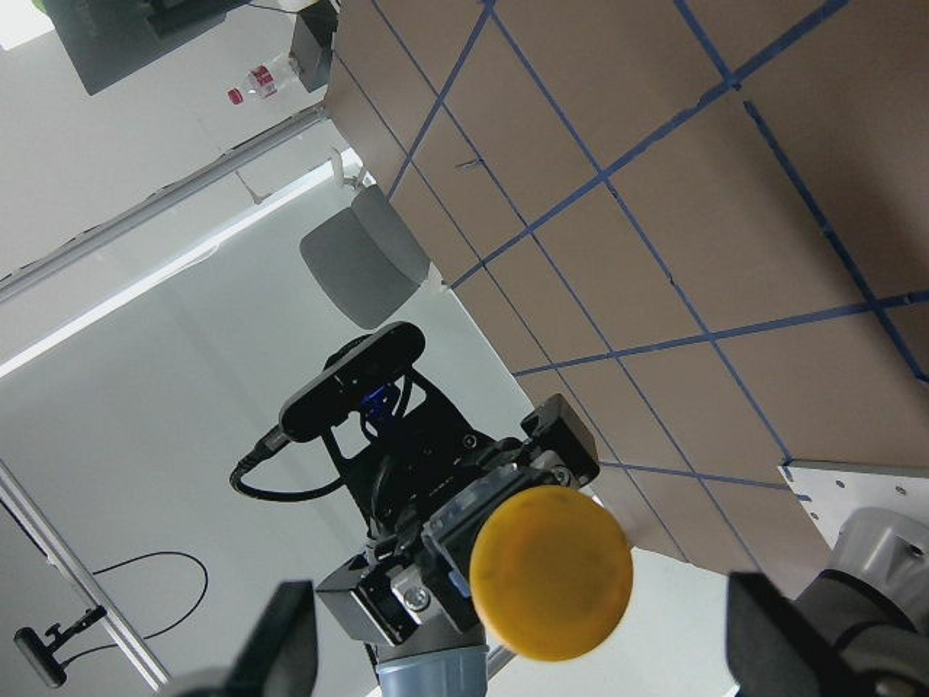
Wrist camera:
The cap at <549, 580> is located 0.8 centimeters from the end effector's fingertips.
